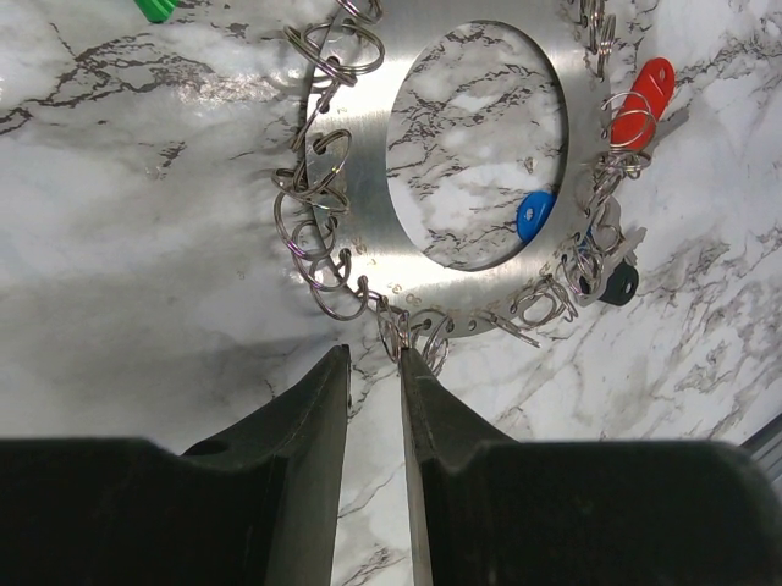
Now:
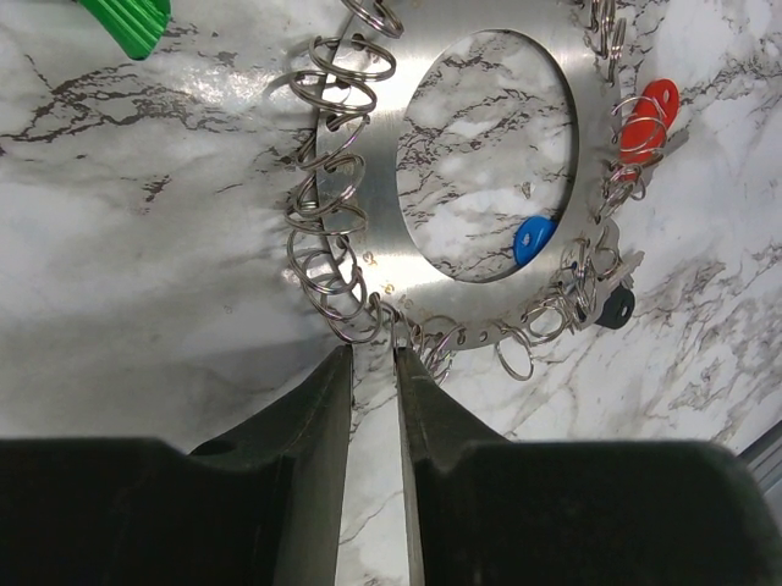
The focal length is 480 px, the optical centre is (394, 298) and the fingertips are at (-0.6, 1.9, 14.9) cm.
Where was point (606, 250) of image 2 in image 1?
[608, 227]
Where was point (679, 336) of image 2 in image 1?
[684, 316]
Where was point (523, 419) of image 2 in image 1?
[529, 394]
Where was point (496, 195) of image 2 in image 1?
[499, 170]
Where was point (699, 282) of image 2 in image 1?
[703, 263]
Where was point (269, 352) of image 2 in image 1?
[279, 319]
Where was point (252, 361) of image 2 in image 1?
[263, 329]
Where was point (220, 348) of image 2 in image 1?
[233, 313]
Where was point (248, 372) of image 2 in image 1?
[260, 339]
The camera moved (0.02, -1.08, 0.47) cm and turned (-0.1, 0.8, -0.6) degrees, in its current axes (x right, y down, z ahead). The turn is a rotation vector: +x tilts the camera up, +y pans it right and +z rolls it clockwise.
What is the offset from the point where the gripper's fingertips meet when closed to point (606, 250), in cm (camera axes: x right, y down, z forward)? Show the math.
In image 1: (608, 227)
Lens distortion: small
With the camera's turn undone = (608, 227) rotated by (0.1, -0.8, 0.6) degrees = (601, 229)
Shift in y = 229 - 250 = -21 px
Pixels from centre = 229 - 298 = -69 px
Depth = (focal length * move down - pixels from centre * move ahead) / shift = (480 * (-1.08) - (-69) * 0.47) / (-21) = (-518.4 - (-32.43)) / (-21) = -485.97 / (-21) = 23.1 cm
Right of the camera = (x - centre x) * depth / focal length = (606 - 394) * 23.1 / 480 = 10.2 cm
Down from the camera = (y - centre y) * depth / focal length = (250 - 298) * 23.1 / 480 = -2.3 cm
From the fingertips = (right, down, depth) - fingertips = (10.2, -2.3, 23.1) - (-0.6, 1.9, 14.9) = (10.8, -4.2, 8.2) cm
Between the fingers? no
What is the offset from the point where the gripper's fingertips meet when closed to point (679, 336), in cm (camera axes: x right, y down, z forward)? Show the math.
In image 1: (684, 316)
Lens distortion: small
With the camera's turn undone = (684, 316) rotated by (0.1, -0.8, 0.6) degrees = (675, 318)
Shift in y = 318 - 336 = -18 px
Pixels from centre = 318 - 298 = 20 px
Depth = (focal length * move down - pixels from centre * move ahead) / shift = (480 * (-1.08) - 20 * 0.47) / (-18) = (-518.4 - 9.4) / (-18) = -527.8 / (-18) = 29.3 cm
Right of the camera: about 17.6 cm
Down from the camera: about 2.3 cm
From the fingertips = (right, down, depth) - fingertips = (17.6, 2.3, 29.3) - (-0.6, 1.9, 14.9) = (18.2, 0.4, 14.4) cm
Between the fingers? no
